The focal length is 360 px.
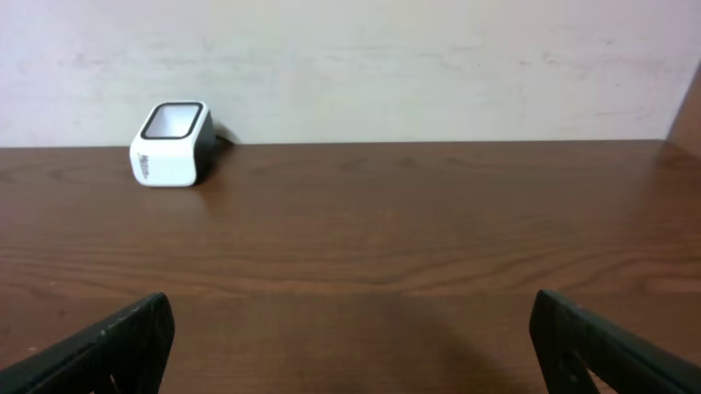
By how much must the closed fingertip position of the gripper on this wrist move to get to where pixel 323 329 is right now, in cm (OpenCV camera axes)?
(-1.9, 7.3, 18.8)

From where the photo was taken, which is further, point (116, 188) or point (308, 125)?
point (308, 125)

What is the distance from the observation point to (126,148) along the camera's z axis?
60.4cm

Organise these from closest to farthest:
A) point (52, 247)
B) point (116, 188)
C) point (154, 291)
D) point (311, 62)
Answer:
1. point (154, 291)
2. point (52, 247)
3. point (116, 188)
4. point (311, 62)

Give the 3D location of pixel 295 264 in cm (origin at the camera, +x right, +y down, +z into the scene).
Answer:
(-5.1, 6.7, 34.9)

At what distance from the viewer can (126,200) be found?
457 mm

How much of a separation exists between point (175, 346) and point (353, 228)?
0.205 meters

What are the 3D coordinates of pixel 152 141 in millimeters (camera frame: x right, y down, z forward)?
(-256, -71, 465)

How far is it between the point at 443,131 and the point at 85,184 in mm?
546

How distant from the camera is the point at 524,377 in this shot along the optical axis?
9.66 inches

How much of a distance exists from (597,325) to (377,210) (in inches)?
14.08

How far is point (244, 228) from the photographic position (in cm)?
40.3

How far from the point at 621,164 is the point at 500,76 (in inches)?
8.77

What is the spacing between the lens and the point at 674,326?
0.914 feet

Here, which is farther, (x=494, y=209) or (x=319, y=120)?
(x=319, y=120)

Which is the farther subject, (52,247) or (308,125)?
(308,125)

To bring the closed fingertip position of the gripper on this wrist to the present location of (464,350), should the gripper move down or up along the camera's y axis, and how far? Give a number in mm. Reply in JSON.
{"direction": "down", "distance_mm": 81}

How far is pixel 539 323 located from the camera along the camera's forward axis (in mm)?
92

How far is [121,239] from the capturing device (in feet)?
1.276

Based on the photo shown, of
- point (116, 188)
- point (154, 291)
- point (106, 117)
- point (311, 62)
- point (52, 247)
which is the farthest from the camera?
point (106, 117)

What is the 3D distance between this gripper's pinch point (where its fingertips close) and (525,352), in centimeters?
22.8

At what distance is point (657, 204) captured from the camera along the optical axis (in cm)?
43.2

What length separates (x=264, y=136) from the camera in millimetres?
604

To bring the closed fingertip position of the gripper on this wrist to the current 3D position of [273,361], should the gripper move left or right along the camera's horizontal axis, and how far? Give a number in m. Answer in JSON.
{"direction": "left", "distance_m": 0.054}

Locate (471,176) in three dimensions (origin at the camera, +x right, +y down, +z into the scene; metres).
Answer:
(0.174, -0.026, 0.497)

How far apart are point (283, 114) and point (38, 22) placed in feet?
1.226

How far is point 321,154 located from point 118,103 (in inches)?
13.52
